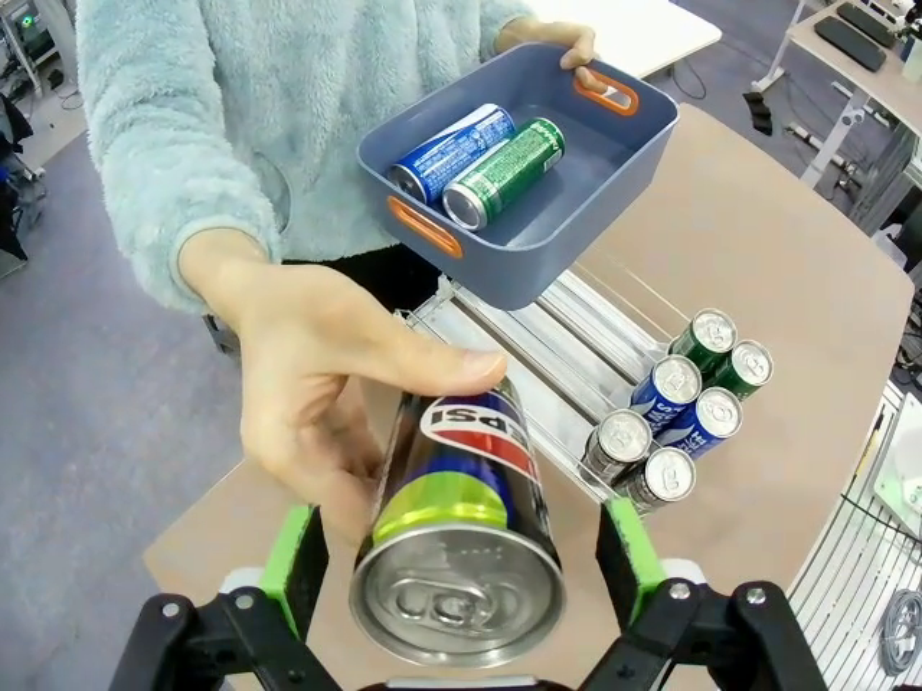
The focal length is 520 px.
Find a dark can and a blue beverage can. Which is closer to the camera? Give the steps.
Dark can: at (458, 579), depth ≈ 11.2 cm
Blue beverage can: at (670, 387), depth ≈ 47.2 cm
Comparison: 11.2 < 47.2
Closer: dark can
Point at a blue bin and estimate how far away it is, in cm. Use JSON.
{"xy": [615, 136], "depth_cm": 51.5}
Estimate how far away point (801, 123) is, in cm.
229.8
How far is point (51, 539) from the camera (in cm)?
126.9
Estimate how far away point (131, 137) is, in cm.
30.5
